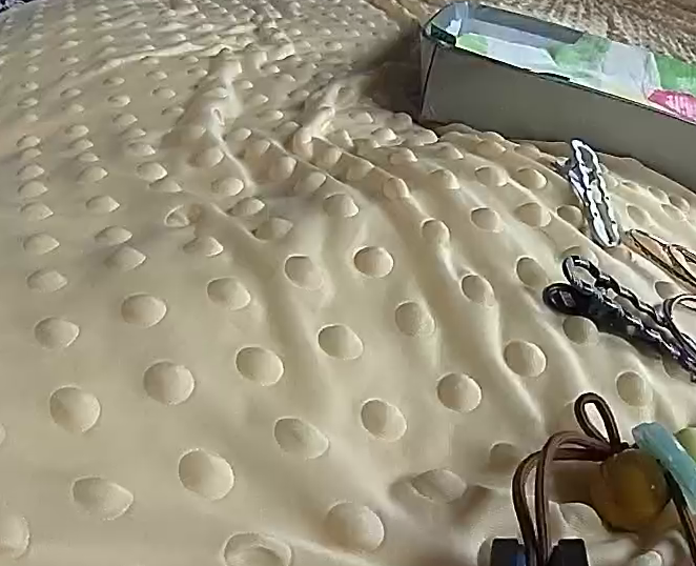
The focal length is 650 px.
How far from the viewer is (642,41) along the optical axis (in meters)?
0.703

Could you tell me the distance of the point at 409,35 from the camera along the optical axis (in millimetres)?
453

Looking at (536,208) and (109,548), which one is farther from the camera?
(536,208)

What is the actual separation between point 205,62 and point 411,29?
0.635 feet

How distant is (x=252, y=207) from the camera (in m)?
0.194

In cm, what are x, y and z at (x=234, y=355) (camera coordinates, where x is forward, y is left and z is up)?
(14.3, 2.6, -1.5)

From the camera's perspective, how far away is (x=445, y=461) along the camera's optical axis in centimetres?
13.0

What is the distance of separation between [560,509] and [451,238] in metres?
0.088

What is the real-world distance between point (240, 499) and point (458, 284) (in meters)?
0.081

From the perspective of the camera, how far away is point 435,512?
0.118 metres

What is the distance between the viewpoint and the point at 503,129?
10.95 inches

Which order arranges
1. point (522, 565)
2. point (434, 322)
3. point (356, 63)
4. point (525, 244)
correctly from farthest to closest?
point (356, 63)
point (525, 244)
point (434, 322)
point (522, 565)

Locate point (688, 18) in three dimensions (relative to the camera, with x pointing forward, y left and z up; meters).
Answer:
(0.937, -0.538, 0.481)

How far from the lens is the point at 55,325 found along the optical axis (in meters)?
0.140

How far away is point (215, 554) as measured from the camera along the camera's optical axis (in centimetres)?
10.8

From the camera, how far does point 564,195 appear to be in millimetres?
219

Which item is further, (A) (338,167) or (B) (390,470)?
(A) (338,167)

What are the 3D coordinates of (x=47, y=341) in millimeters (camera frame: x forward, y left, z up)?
(136, 69, -10)

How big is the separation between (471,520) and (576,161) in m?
0.155

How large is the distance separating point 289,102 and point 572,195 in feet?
0.452

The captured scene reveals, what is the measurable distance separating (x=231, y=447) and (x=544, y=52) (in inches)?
17.50

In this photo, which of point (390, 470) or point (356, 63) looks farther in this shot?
point (356, 63)

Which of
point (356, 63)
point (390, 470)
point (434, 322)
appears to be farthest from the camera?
point (356, 63)
